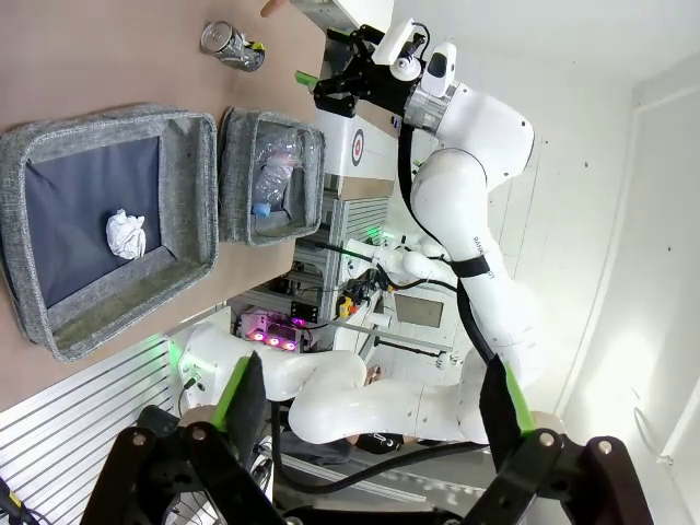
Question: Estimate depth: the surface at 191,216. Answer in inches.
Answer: 18.8 inches

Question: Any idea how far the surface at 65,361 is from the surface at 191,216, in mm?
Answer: 246 millimetres

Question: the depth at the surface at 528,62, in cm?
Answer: 308.4 centimetres

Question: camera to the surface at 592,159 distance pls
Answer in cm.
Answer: 309.2 centimetres

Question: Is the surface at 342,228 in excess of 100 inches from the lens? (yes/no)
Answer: No

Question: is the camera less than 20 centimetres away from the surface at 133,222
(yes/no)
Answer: No

